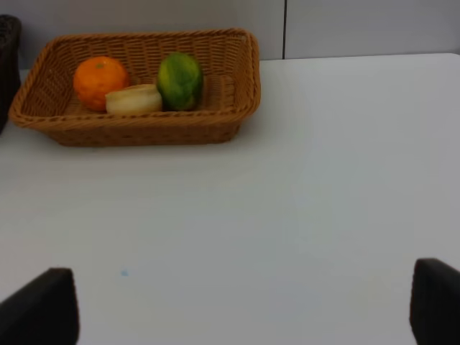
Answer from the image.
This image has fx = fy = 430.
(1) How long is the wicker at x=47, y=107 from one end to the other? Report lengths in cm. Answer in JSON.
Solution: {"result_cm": 29.9}
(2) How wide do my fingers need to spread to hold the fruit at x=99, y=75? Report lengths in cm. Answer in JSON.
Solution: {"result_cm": 7.1}
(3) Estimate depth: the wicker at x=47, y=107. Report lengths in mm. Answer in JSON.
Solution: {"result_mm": 574}
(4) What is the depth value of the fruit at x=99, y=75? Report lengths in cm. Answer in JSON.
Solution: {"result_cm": 56.3}
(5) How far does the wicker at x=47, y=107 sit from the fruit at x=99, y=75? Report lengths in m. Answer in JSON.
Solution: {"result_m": 0.083}
